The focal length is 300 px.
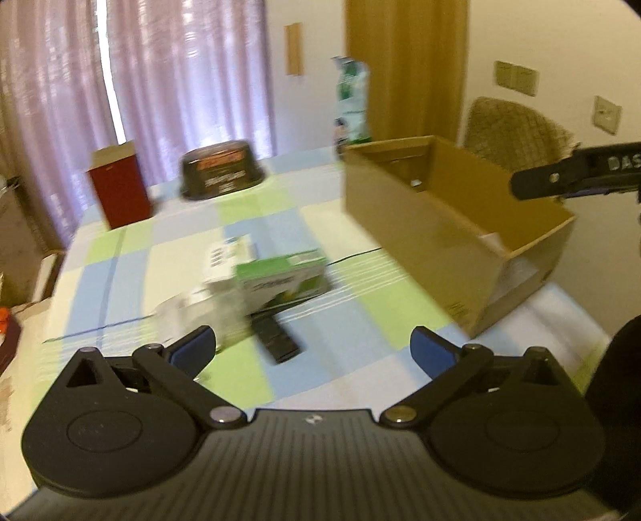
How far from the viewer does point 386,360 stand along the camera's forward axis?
313 millimetres

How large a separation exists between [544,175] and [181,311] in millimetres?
400

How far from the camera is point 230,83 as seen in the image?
1295mm

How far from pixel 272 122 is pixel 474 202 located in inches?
50.63

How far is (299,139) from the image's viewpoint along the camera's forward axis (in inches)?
48.53

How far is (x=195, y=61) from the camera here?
1.163 meters

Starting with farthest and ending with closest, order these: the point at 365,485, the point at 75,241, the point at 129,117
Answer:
the point at 129,117 → the point at 75,241 → the point at 365,485

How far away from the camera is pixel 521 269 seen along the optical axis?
0.269 m

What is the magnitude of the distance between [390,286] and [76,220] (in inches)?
66.92

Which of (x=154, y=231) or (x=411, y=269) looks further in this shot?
(x=154, y=231)

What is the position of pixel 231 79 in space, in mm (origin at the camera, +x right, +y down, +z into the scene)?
(-416, -889, 1284)

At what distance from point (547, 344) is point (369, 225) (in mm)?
333

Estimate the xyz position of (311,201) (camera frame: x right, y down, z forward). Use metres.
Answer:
(-0.005, -0.107, 0.587)

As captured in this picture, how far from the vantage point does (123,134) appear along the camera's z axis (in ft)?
3.965

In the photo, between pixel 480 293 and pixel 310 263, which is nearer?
pixel 480 293

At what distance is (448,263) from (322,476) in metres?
0.322

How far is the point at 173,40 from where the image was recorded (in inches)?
41.23

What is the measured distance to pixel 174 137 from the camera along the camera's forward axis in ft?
4.441

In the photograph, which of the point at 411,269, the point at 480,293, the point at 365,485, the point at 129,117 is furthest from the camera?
the point at 129,117

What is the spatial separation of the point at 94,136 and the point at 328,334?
1543mm

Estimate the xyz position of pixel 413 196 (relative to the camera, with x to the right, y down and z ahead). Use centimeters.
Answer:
(12.1, -7.2, 34.5)

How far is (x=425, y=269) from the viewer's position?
0.371m

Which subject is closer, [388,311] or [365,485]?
[365,485]
